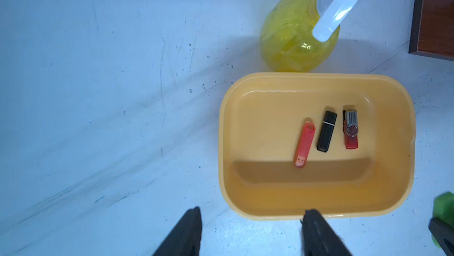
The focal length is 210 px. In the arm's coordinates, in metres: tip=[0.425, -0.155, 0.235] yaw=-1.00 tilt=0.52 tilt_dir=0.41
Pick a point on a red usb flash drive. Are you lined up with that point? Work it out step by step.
Red usb flash drive: at (304, 144)
Spot straight below the gripper: (243, 146)
Gap right in the image: about 0.091 m
Gap up in the image: about 0.002 m
Image right, in the arm's axes = (cos(yaw), sin(yaw)) = (cos(-1.00), sin(-1.00)) = (0.540, -0.841)
Image up, in the arm's axes = (-sin(yaw), cos(yaw)) = (0.841, 0.540)
Move = gap right * image right + gap up * image up = 0.091 * (0.540, -0.841) + 0.002 * (0.841, 0.540) = (0.051, -0.075) m
Target = tip + move = (0.425, -0.155) + (0.051, -0.075) = (0.476, -0.230) m
Distance to move = sqrt(0.051^2 + (-0.075)^2) = 0.091 m
Lined up (within 0.02 m)? 0.091 >= 0.02, so no
